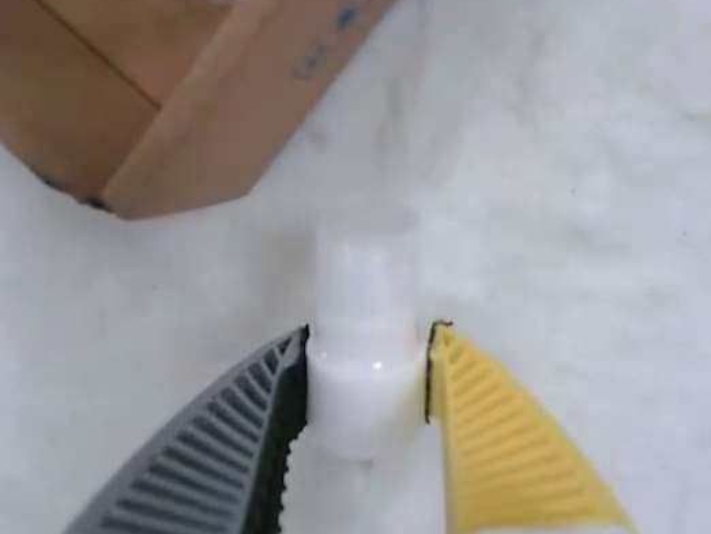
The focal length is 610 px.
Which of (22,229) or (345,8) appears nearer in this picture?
(345,8)

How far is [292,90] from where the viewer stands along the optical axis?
0.401ft

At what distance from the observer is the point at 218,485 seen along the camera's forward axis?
0.291ft

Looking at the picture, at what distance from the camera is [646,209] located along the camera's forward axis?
5.25 inches

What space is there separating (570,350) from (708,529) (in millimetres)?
51

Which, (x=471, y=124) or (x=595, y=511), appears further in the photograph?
(x=471, y=124)

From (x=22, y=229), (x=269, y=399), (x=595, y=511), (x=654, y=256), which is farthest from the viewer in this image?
(x=22, y=229)

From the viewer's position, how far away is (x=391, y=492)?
15.6 cm

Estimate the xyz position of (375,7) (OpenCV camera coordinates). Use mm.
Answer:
(4, -54, 127)

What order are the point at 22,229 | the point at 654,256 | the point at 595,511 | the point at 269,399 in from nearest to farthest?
the point at 595,511, the point at 269,399, the point at 654,256, the point at 22,229

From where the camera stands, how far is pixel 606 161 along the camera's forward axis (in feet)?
0.44

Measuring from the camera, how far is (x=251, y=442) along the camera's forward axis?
97 millimetres

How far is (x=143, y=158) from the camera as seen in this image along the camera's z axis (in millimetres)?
100

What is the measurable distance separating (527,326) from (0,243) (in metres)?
0.14

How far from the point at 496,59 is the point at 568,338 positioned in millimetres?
66

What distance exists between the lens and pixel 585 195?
0.446 feet

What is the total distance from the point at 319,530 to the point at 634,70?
0.14 m

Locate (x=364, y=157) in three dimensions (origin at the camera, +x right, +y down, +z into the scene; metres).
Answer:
(0.002, -0.026, 0.147)

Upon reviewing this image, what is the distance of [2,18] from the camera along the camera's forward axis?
13.5cm

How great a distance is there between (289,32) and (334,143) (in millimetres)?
47

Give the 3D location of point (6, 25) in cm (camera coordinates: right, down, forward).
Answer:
(-7.5, -5.2, 13.4)

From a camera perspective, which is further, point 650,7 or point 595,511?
point 650,7

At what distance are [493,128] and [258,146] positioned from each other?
53 mm
